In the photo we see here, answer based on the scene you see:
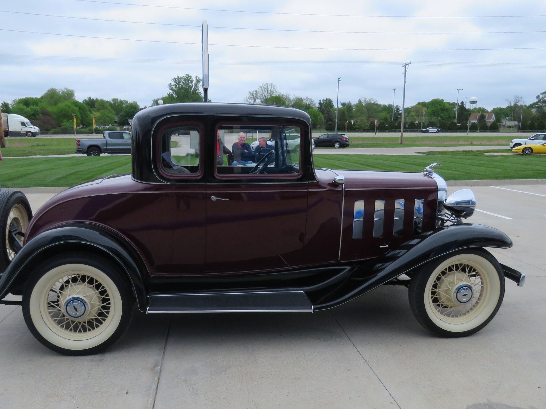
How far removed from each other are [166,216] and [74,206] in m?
0.74

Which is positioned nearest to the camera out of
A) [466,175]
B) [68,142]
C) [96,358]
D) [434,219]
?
[96,358]

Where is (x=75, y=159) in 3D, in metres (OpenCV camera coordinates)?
(-9.29, -2.12, 21.10)

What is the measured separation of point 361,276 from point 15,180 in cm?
1207

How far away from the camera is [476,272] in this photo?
4.00 metres

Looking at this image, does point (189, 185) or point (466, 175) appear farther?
point (466, 175)

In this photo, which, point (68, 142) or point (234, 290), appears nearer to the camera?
point (234, 290)

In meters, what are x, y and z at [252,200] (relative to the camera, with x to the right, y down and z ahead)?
(-0.17, -0.03, 3.73)

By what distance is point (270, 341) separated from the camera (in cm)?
377

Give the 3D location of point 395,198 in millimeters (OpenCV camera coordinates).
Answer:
(1093, -51, 4151)

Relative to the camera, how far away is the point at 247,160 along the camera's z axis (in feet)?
12.7

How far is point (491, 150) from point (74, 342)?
35.5m

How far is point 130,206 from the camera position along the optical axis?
3.57 meters

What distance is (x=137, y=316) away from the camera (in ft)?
14.0

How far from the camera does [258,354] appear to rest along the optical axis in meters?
3.53

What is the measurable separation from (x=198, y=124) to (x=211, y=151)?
0.81 feet

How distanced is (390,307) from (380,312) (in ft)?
0.60

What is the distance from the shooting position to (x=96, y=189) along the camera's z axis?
11.9ft

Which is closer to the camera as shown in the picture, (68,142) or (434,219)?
(434,219)

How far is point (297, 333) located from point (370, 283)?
0.78 m

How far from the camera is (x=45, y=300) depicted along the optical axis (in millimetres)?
3398

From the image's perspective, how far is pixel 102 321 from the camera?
3.53 metres

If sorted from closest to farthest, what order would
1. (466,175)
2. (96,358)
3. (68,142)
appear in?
1. (96,358)
2. (466,175)
3. (68,142)
